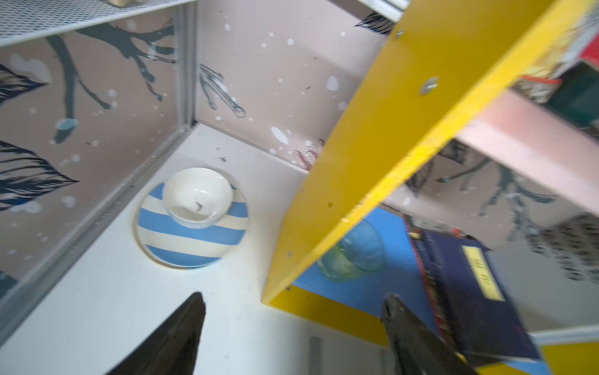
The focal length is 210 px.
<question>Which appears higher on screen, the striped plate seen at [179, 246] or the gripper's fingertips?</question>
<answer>The striped plate seen at [179, 246].</answer>
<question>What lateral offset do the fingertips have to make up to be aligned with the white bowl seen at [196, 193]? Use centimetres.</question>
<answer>20.8 cm to the left.</answer>
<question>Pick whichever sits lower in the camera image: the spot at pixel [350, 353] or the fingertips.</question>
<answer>The spot at pixel [350, 353].</answer>
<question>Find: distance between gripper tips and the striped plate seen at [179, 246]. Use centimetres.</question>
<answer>~37.0 cm.</answer>
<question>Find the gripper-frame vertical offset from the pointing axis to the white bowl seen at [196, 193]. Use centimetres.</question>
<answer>13.0 cm down.</answer>
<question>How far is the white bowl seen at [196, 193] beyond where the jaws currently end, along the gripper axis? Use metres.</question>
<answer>~0.324 m.</answer>
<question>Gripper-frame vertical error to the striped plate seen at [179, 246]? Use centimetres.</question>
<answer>18.6 cm down.</answer>
